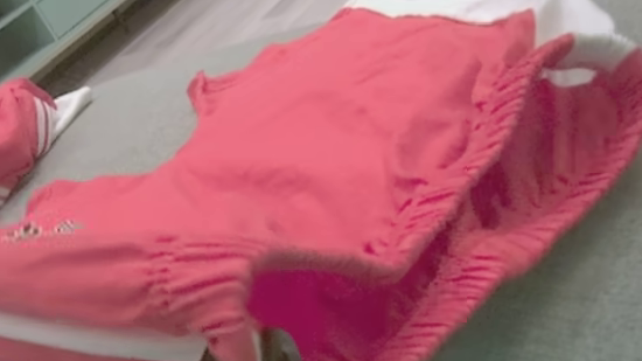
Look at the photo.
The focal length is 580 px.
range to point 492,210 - 19.2 cm.
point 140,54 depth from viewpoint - 223.8 cm.
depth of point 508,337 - 17.2 cm.
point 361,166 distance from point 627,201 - 8.3 cm.
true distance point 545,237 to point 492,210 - 2.1 cm.
